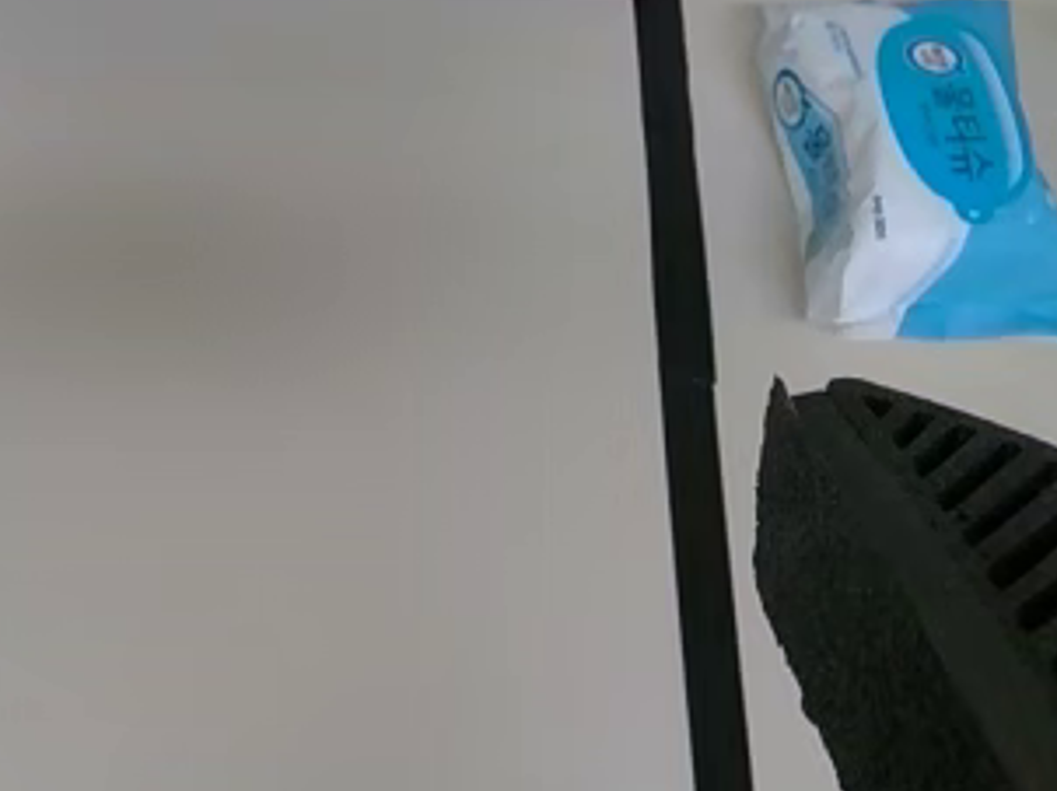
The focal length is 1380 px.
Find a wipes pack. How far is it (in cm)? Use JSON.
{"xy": [939, 239], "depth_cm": 43.8}
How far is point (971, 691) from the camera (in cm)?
7.8
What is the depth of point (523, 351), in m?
0.476
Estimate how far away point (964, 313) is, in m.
0.451
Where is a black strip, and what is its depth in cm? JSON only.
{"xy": [670, 127], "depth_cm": 51.5}
